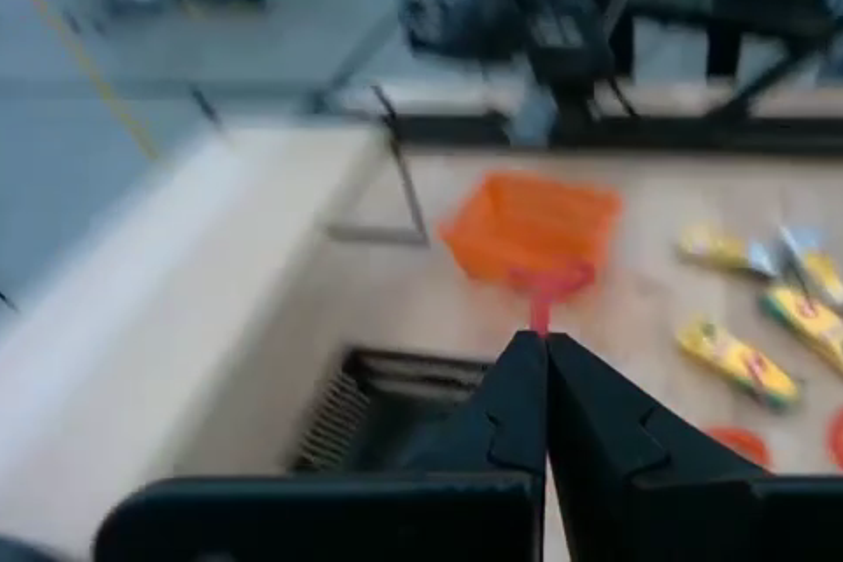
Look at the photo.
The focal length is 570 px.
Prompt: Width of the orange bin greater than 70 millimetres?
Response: Yes

